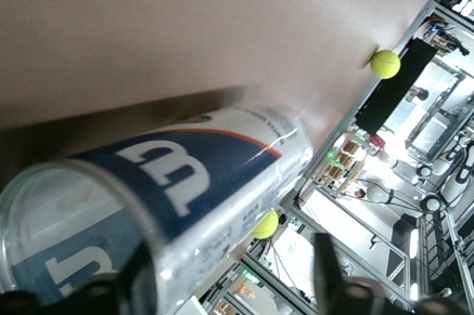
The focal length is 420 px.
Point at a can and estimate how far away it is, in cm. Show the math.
Position in the image: (183, 188)
Edge pixels: (131, 138), (180, 303)
Apparent size = √((180 − 131)² + (303 − 138)²) = 172 px
Actual size ≈ 6.4 cm
Depth = focal length × actual size ÷ apparent size = 420 × 6.4 ÷ 172 = 15.6 cm
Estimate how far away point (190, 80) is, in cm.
22.7
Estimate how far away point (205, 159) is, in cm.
17.1
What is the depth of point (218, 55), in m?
0.239
